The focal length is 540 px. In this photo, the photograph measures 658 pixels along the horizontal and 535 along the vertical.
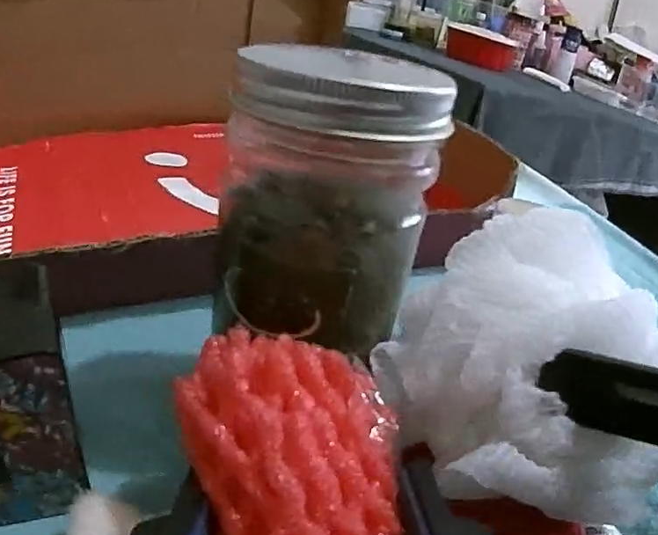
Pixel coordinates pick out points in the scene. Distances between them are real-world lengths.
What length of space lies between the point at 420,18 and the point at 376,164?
1247 mm

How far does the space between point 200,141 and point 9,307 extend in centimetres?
32.7

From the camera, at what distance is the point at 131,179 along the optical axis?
0.345 m

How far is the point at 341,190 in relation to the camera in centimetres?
12.3

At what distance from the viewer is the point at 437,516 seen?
0.092 meters

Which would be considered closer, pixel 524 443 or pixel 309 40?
pixel 524 443

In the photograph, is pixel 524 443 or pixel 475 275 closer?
pixel 524 443

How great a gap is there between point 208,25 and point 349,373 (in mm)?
391

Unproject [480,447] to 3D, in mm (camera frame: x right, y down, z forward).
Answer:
(38, 44, 124)

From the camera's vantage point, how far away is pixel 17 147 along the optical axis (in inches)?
14.97

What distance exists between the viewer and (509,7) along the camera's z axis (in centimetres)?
137.1

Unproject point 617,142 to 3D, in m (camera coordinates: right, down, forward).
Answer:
(0.631, -0.293, 1.050)

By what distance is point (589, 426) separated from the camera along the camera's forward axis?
11.8 cm

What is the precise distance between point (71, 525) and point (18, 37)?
379 millimetres

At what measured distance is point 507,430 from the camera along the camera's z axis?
12.0 centimetres

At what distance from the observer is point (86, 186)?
32.8 cm

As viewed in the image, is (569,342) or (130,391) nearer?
(569,342)
